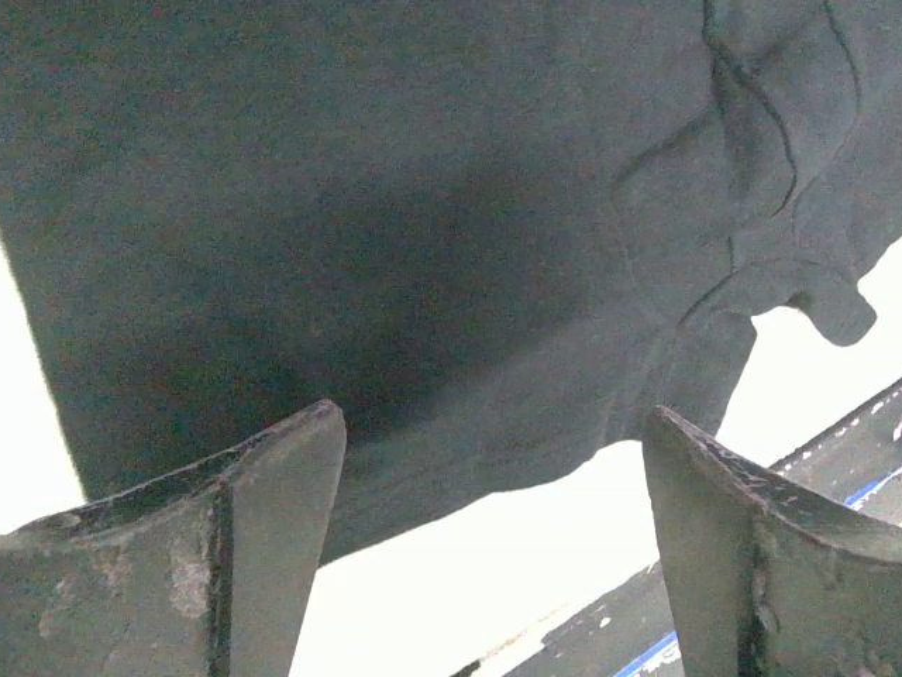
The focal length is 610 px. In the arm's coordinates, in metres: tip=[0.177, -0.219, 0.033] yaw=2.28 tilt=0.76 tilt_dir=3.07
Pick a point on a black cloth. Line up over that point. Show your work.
Black cloth: pixel (451, 215)
Spot straight below the gripper: (445, 380)
Offset right in the picture: about 0.003 m
Offset up in the picture: about 0.045 m
Picture right, in the arm's axes = (cos(yaw), sin(yaw)) = (cos(2.28), sin(2.28)) = (-0.651, 0.759)
Picture up, in the arm's axes = (-sin(yaw), cos(yaw)) = (-0.759, -0.651)
Move = offset right * picture right + offset up * picture up = 0.003 * (-0.651, 0.759) + 0.045 * (-0.759, -0.651) = (-0.036, -0.027) m
Target = tip + move = (0.177, -0.219) + (-0.036, -0.027) = (0.141, -0.246) m
Distance to move = sqrt((-0.036)^2 + (-0.027)^2) = 0.045 m
Lined up before the move (within 0.02 m)? 0.045 >= 0.02, so no
